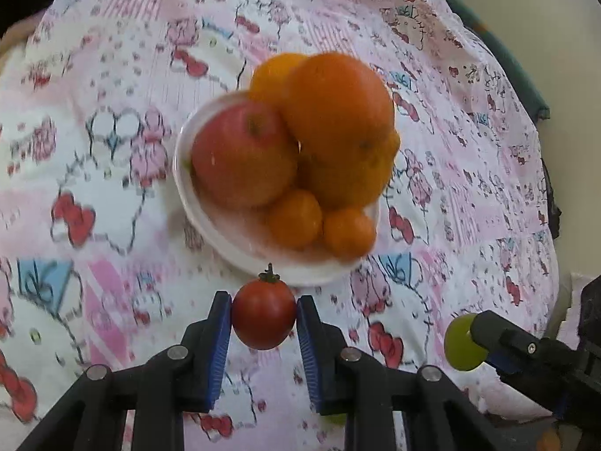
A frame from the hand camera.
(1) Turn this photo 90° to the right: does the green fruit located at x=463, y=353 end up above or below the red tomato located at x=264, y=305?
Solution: below
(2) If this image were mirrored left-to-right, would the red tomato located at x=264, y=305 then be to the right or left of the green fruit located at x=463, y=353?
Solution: right
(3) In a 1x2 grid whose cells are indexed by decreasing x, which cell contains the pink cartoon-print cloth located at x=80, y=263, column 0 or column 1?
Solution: column 1
